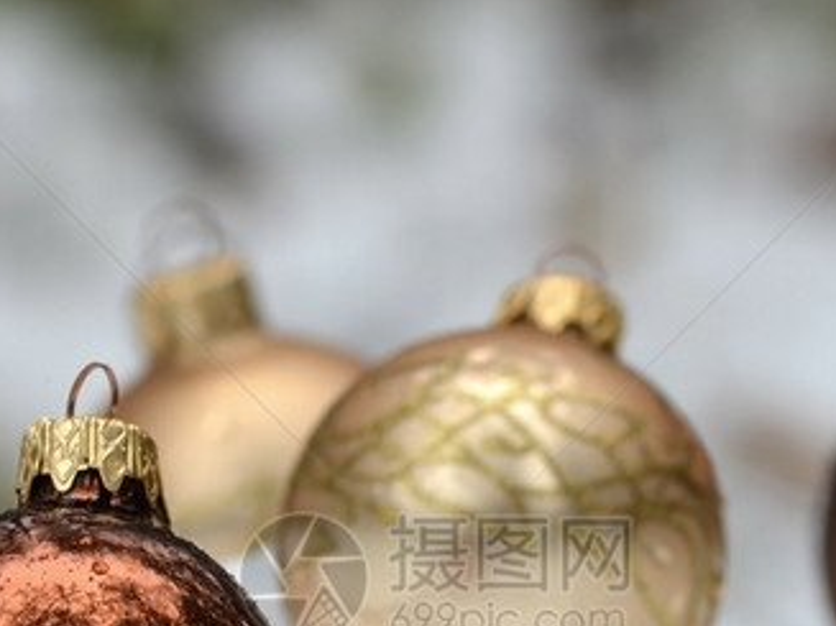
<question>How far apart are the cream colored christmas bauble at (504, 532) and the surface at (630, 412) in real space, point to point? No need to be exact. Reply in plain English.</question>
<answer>The real-world distance between the cream colored christmas bauble at (504, 532) and the surface at (630, 412) is approximately 28mm.</answer>
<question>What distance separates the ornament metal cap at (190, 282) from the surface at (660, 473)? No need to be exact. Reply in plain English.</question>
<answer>The actual distance between the ornament metal cap at (190, 282) and the surface at (660, 473) is close to 105mm.</answer>
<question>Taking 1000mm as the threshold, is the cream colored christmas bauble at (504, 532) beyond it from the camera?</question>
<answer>No</answer>
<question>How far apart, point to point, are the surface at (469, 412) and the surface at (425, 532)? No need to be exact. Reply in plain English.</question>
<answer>The surface at (469, 412) and the surface at (425, 532) sit about 20mm from each other.</answer>
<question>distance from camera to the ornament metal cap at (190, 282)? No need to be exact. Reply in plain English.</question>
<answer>Looking through the camera, the ornament metal cap at (190, 282) is about 547mm away.</answer>
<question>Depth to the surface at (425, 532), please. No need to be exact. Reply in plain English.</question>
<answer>The camera is separated from the surface at (425, 532) by 469mm.</answer>
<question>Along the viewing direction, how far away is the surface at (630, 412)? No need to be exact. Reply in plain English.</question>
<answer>The surface at (630, 412) has a depth from the camera of 481mm.</answer>
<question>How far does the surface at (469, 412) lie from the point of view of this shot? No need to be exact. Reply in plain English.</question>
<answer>The surface at (469, 412) has a depth from the camera of 476mm.</answer>
